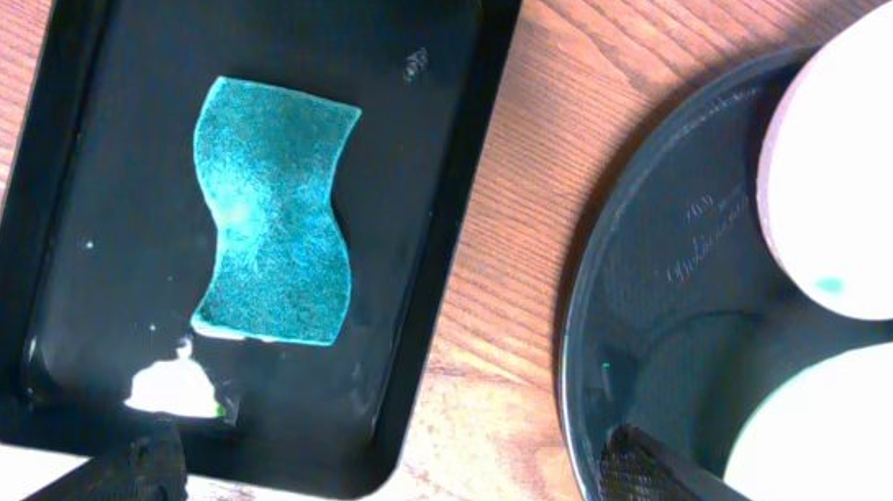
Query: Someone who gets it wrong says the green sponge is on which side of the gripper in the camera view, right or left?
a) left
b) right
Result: b
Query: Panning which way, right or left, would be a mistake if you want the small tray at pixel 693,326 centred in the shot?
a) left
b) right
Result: a
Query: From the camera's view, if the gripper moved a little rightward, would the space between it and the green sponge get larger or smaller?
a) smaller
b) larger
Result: b
